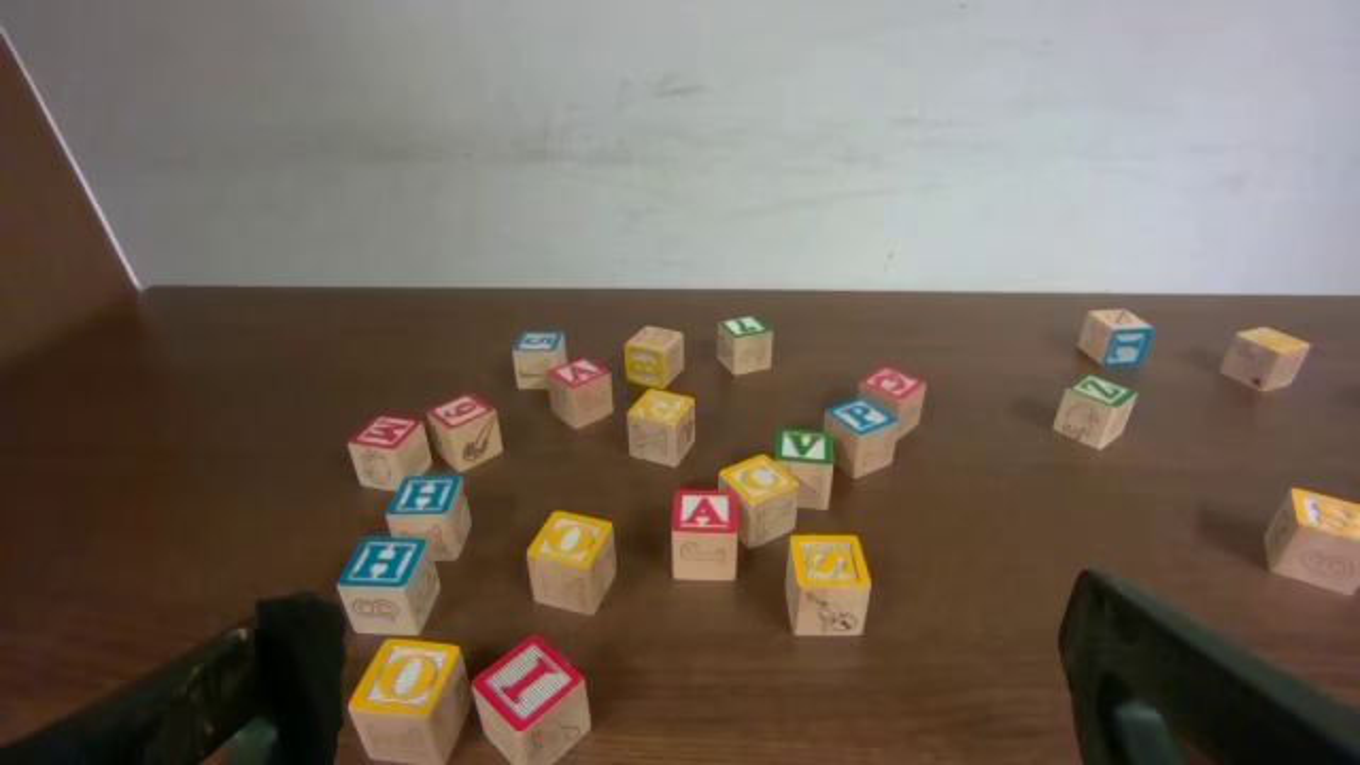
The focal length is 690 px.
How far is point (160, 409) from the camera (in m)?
0.462
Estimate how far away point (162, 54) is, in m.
0.544
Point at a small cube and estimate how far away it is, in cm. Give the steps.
Pixel: (829, 572)
Opposite edges: (828, 536), (828, 634)
Apparent size = 634 − 536 = 98 px
Real size ≈ 4.1 cm
Depth = focal length × real size ÷ apparent size = 690 × 4.1 ÷ 98 = 28.9 cm
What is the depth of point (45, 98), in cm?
56.7
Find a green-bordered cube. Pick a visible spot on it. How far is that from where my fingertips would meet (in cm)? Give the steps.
Where the fingertips would meet: at (674, 627), depth ≈ 9.5 cm
Green-bordered cube: at (804, 447), depth ≈ 36.5 cm
Ahead = object depth − fingertip depth = 36.5 − 9.5 = 27.0 cm
Right of the fingertips ≈ 6.6 cm
Down from the fingertips ≈ 0.0 cm
Straight-line distance = √(ahead² + right² + down²) = √(27.0² + 6.6² + 0.0²) = 27.8 cm
